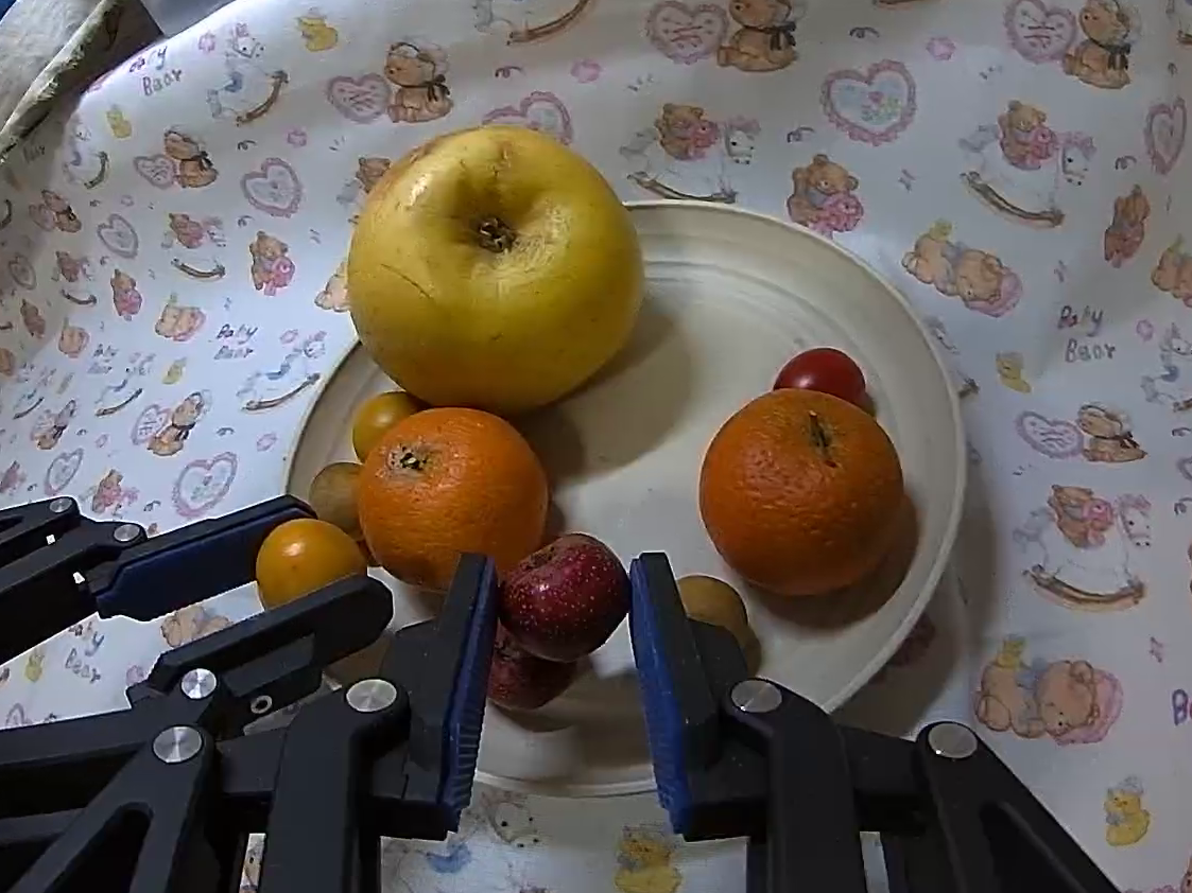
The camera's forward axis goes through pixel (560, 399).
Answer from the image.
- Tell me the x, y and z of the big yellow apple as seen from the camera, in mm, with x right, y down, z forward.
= [-17, -33, 161]
